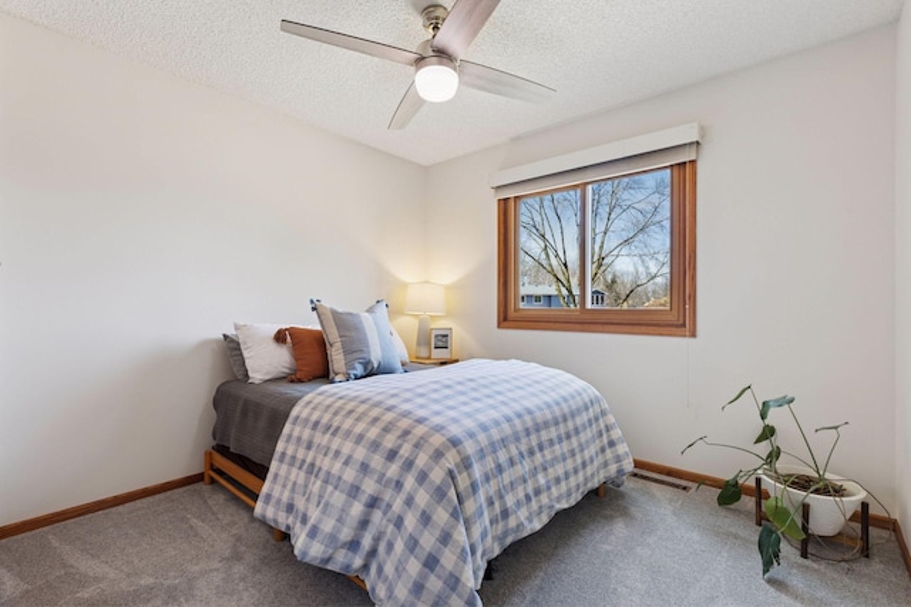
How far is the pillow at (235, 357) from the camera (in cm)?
258.8
